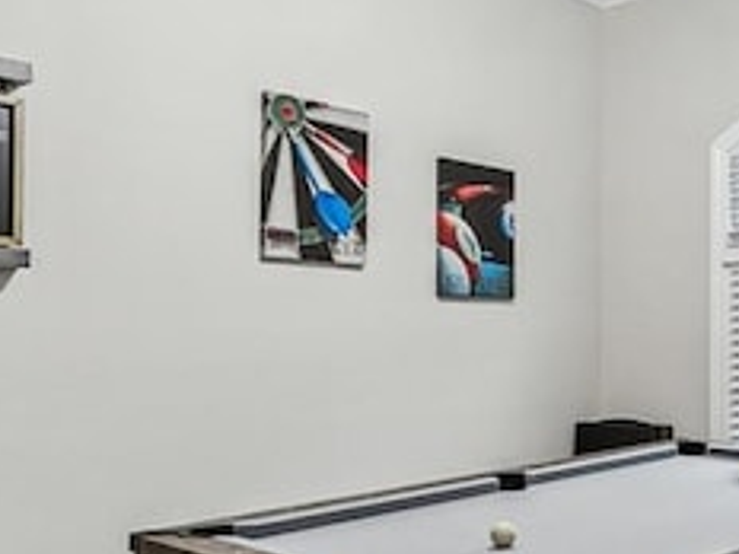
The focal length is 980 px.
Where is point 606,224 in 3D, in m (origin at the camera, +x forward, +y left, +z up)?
(4.86, -1.20, 0.27)

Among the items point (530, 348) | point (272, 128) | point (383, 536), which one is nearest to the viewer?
point (383, 536)

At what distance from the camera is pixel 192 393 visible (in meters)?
3.48

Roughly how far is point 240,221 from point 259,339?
42cm

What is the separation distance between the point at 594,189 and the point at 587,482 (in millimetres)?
2383

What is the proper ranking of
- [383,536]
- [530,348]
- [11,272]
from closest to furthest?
1. [383,536]
2. [11,272]
3. [530,348]

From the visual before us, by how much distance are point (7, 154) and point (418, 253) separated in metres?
1.61

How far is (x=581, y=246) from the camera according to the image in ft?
15.7

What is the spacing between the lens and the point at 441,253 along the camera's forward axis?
4.21m

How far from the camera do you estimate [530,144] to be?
4.61 m

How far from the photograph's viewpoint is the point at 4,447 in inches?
122

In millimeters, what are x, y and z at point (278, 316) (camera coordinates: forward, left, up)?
(3703, 302, -151)

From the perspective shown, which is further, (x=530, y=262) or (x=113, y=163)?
(x=530, y=262)

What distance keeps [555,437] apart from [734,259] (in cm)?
120

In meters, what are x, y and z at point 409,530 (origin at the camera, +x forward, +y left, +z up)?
(2.18, -0.09, -0.56)

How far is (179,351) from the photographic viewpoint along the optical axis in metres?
3.46

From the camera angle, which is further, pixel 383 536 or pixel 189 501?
pixel 189 501

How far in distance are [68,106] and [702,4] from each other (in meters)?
2.82

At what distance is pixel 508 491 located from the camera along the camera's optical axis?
2.65 metres

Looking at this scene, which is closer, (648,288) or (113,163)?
(113,163)

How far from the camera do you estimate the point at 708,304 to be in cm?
434

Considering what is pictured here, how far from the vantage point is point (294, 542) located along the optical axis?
6.76 feet

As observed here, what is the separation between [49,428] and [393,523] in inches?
53.7
